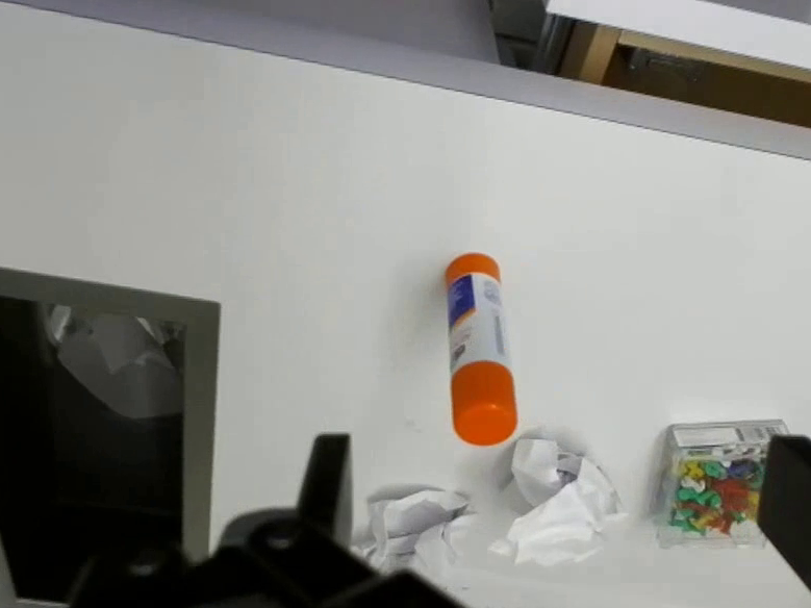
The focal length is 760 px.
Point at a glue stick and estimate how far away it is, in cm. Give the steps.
Location: (480, 347)
Opposite edges: (450, 352), (507, 346)
Size in pixels = √((507 - 450)² + (352 - 346)²) = 57 px
Physical size ≈ 2.5 cm
Distance = focal length × physical size / size in pixels = 760 × 2.5 / 57 = 33.3 cm
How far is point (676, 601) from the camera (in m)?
0.60
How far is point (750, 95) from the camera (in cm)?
39.2
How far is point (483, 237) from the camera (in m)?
0.37
